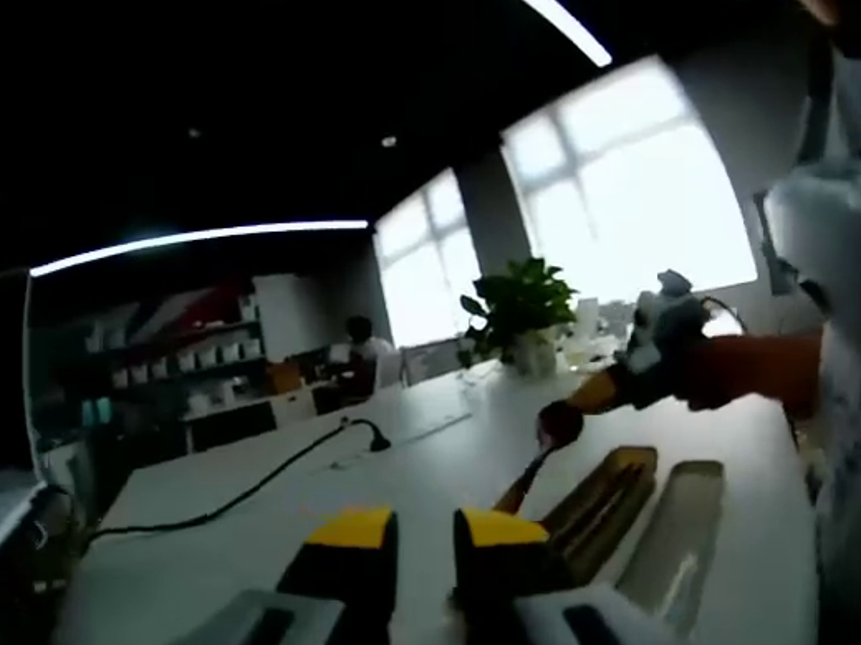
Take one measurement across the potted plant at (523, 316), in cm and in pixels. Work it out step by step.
Physical span ≈ 34.5 cm
Endpoints: (472, 316), (575, 316)
Apparent span = 575 − 472 = 103 px
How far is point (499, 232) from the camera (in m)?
2.957
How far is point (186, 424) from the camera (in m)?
2.336
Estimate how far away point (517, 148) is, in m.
2.572
